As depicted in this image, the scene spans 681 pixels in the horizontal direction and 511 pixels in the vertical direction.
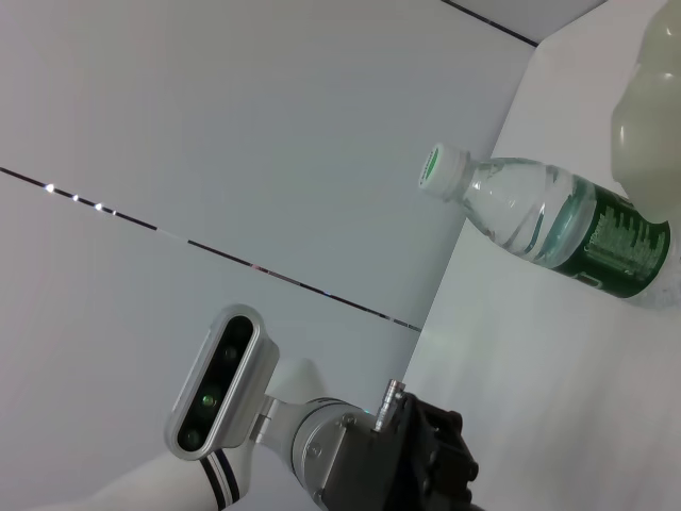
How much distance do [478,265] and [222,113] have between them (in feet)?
1.170

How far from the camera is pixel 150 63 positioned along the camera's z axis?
768mm

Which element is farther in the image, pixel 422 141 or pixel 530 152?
pixel 422 141

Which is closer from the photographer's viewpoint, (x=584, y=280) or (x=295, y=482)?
(x=584, y=280)

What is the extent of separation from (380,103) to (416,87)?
5.1 centimetres

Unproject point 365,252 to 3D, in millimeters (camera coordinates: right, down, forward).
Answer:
(23, -5, 836)

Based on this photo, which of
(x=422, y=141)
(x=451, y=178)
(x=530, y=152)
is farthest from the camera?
(x=422, y=141)

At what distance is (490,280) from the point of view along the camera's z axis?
2.261ft

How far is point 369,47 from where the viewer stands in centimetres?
80.5

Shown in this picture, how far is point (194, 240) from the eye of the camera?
0.801m

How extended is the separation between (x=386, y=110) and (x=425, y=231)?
0.164 m

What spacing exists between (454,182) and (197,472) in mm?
308

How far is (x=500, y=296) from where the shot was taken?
648mm

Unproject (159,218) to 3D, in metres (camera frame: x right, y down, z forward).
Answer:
(-0.230, -0.047, 0.791)

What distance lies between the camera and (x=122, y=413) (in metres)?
0.808

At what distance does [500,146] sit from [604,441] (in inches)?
18.57

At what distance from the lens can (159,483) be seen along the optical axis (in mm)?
499

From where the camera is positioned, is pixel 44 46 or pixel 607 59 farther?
pixel 44 46

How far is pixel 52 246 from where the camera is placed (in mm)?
775

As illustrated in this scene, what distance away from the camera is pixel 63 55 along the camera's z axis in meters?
0.753

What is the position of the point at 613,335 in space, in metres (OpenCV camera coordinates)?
(0.185, 0.055, 0.453)

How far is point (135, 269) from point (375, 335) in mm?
314

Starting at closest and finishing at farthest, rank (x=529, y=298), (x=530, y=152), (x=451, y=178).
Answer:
(x=451, y=178)
(x=529, y=298)
(x=530, y=152)
